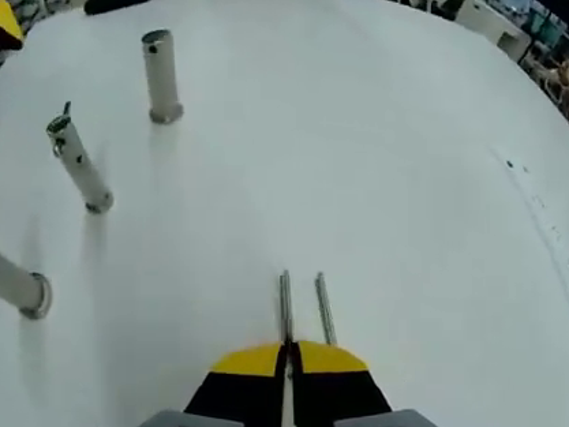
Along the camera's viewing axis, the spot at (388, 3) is 0.483 m out.
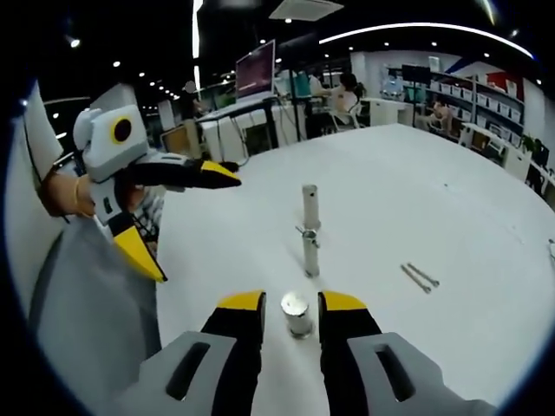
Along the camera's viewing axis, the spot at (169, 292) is 0.194 m out.
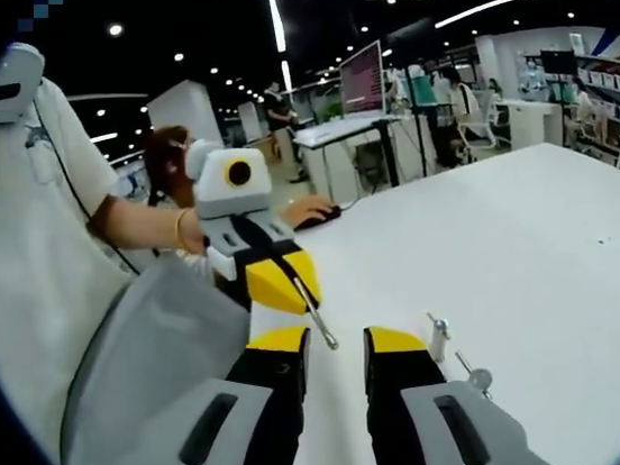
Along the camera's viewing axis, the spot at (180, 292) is 0.279 m out.
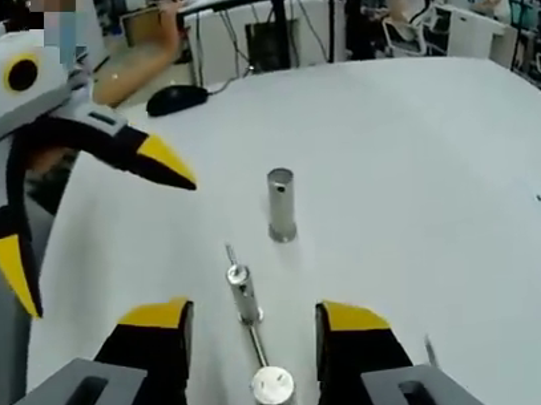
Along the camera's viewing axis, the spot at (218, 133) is 0.370 m out.
